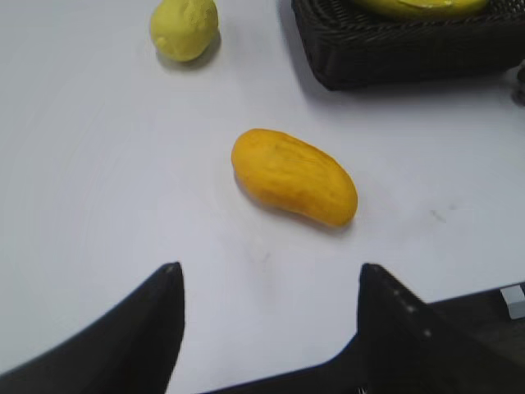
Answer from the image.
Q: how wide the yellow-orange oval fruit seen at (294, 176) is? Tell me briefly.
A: Approximately 61mm.
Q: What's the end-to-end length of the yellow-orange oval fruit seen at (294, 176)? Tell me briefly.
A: Maybe 113mm.
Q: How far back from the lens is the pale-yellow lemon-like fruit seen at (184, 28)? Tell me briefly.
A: Around 394mm.
